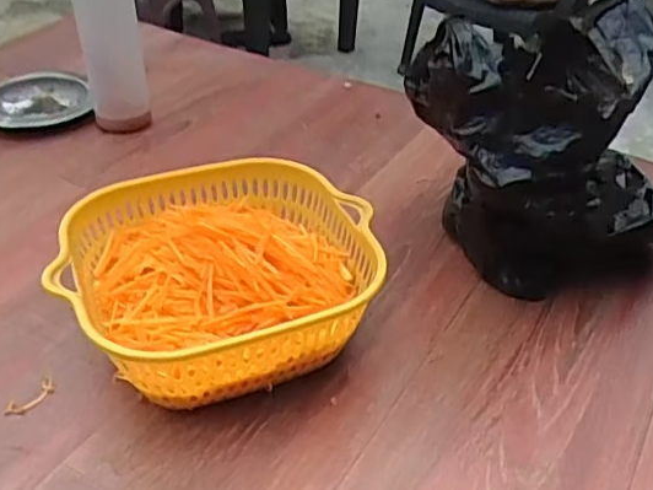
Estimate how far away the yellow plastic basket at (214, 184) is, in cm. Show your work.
Edge pixels: (40, 277), (386, 277)
Actual span ≈ 20.7 cm
Span in pixels = 386 − 40 = 346 px
Focal length ≈ 730 px
Depth = focal length × actual span ÷ span in pixels = 730 × 20.7 ÷ 346 = 43.7 cm
